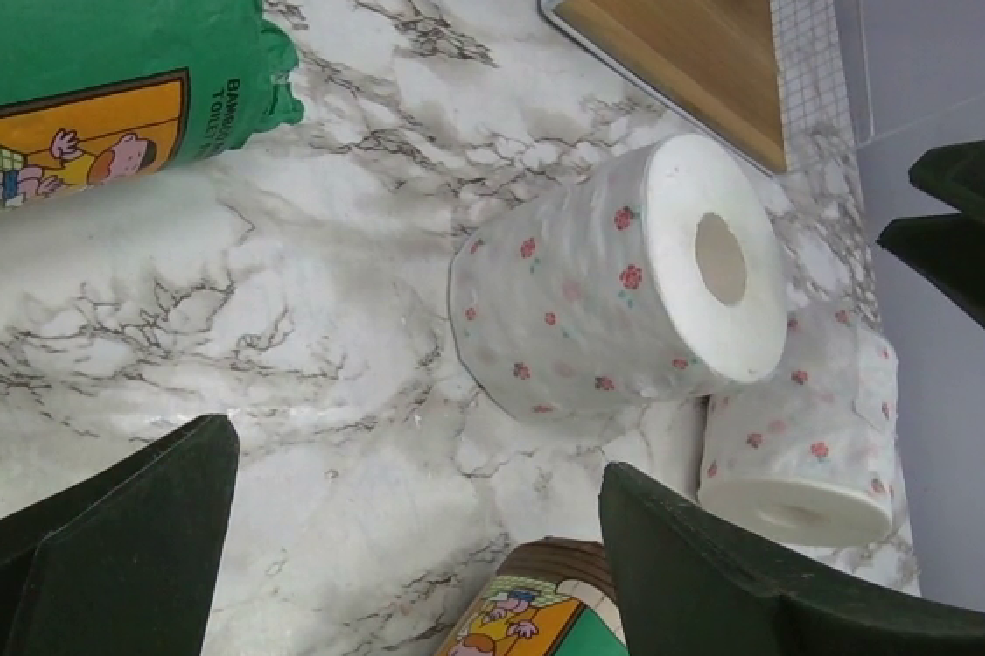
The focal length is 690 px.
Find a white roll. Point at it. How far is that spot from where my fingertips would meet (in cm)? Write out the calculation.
Where the fingertips would meet: at (409, 479), depth ≈ 14.9 cm
White roll: at (630, 287), depth ≈ 25.6 cm
Forward = object depth - fingertip depth = 25.6 - 14.9 = 10.7 cm
Right of the fingertips ≈ 7.8 cm
Down from the fingertips ≈ -5.8 cm
Total distance = √(forward² + right² + down²) = √(10.7² + 7.8² + (-5.8)²) = 14.5 cm
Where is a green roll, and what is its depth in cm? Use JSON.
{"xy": [35, 83], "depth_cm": 15.5}
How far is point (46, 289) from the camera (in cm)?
22.6
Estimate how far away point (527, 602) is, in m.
0.262
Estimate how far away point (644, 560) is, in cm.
12.3
